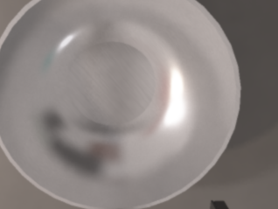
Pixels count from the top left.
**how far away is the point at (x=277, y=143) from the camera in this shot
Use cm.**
33.2

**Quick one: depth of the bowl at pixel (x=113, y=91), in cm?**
30.1

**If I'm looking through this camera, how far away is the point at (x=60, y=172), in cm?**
28.7

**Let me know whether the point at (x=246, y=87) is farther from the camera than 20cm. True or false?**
true

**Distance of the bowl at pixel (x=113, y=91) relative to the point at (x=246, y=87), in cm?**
11.0

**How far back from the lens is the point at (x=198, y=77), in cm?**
28.2

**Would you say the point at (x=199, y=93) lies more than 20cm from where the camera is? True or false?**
true

